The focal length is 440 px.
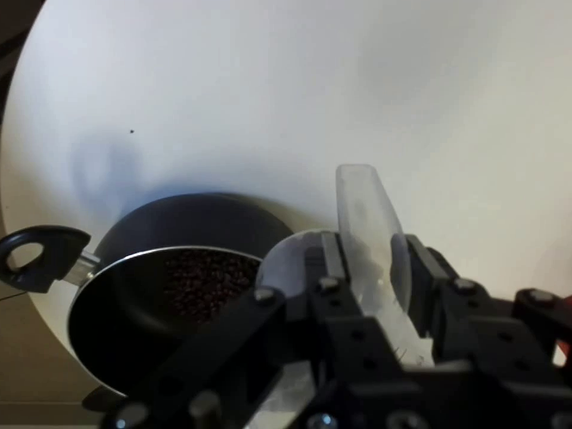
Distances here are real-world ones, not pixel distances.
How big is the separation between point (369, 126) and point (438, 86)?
0.071 meters

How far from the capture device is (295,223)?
479 mm

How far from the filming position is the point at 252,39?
36.2cm

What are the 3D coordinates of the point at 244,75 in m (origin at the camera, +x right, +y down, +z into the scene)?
(-0.036, -0.120, 0.380)

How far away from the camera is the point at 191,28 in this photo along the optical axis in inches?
13.92

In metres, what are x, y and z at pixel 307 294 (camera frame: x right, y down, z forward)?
(0.006, 0.023, 0.125)

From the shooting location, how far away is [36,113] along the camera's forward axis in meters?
0.384

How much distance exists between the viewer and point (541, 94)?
41.2cm

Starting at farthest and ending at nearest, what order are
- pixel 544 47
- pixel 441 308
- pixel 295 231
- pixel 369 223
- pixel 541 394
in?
pixel 295 231 → pixel 544 47 → pixel 369 223 → pixel 441 308 → pixel 541 394

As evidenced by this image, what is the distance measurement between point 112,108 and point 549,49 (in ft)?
1.283

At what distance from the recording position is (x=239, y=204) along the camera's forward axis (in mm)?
426

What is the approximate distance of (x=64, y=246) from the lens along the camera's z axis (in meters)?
0.355

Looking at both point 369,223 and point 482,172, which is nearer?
point 369,223

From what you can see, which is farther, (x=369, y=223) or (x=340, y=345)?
(x=369, y=223)

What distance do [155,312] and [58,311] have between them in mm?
119

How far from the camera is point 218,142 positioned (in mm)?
414

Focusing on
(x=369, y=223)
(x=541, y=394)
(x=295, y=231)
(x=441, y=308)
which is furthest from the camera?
(x=295, y=231)

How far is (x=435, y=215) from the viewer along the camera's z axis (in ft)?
1.597

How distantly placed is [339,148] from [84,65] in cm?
23.7

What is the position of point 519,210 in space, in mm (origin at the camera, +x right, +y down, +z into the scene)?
(262, -4, 490)

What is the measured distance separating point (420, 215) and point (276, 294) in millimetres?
395

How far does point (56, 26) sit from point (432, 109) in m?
0.330

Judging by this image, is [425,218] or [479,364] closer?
[479,364]
